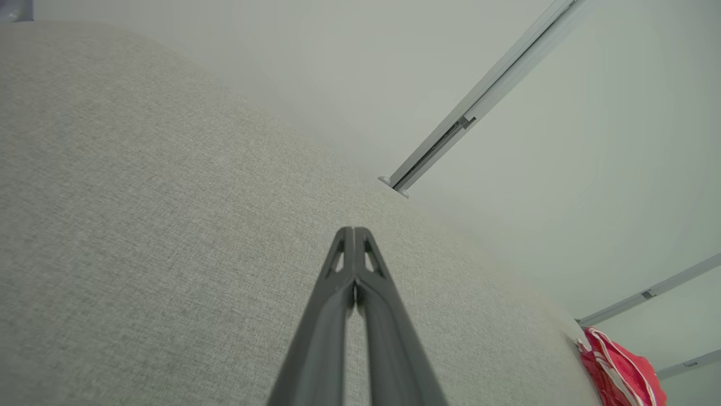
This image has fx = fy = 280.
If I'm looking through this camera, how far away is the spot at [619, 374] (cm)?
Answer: 40.9 cm
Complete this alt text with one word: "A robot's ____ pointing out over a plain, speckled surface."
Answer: gripper
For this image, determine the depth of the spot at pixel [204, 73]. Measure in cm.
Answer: 36.1 cm
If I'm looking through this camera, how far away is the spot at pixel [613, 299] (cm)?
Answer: 106.4 cm
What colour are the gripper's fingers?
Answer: dark grey
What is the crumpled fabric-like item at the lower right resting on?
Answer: the speckled grey surface
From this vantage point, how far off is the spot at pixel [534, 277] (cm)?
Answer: 102.1 cm
